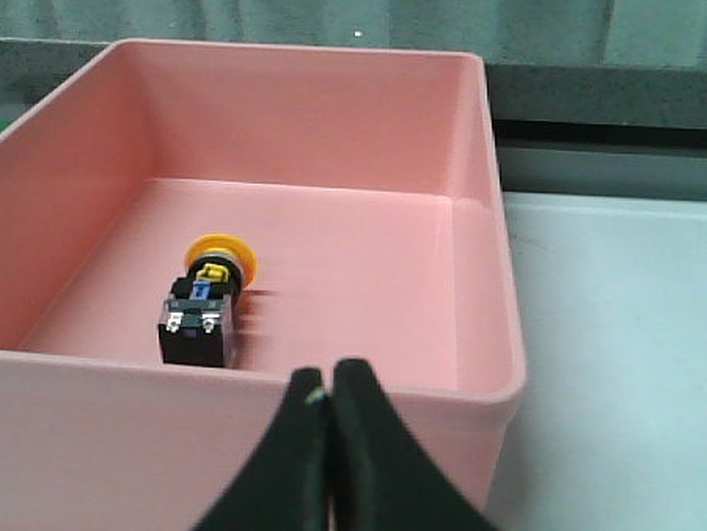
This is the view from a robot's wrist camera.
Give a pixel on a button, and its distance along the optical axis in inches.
(x=206, y=300), 14 in

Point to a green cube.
There isn't a green cube in this view.

